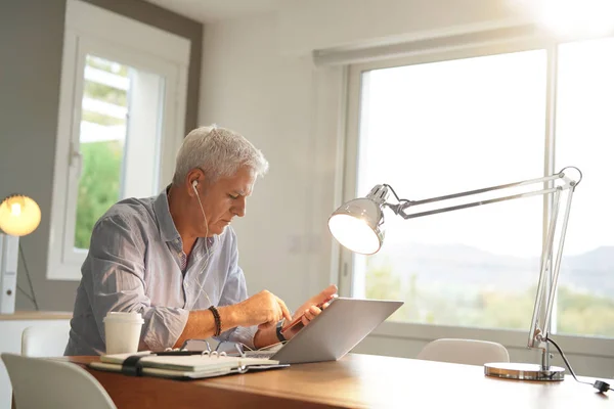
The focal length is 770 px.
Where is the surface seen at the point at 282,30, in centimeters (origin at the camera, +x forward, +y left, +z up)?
(439, 14, 99)

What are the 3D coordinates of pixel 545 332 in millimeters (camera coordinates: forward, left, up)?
(1786, -553, -297)

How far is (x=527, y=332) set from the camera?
3619 mm

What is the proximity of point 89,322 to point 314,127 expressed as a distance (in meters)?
2.51

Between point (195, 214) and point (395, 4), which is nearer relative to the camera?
point (195, 214)

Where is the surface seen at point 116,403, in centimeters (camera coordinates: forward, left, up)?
(150, 37, -39)

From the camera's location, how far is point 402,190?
416 cm

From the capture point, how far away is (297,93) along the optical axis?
4.49m

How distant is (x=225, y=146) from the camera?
2.26 m

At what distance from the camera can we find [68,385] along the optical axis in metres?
1.28

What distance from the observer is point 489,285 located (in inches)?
150

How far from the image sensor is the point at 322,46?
421cm

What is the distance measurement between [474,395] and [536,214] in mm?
2403

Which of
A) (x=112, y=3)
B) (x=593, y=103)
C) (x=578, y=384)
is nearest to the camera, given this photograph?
(x=578, y=384)

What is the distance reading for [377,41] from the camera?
4.06m

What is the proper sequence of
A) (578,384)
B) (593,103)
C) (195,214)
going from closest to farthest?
(578,384), (195,214), (593,103)

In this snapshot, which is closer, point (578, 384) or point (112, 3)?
point (578, 384)

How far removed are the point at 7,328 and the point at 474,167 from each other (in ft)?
7.62

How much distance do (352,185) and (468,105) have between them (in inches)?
30.8

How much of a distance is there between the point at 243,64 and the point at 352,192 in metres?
1.12

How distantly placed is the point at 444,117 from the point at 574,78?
69cm

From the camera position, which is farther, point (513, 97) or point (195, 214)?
point (513, 97)

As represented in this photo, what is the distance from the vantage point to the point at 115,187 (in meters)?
4.46
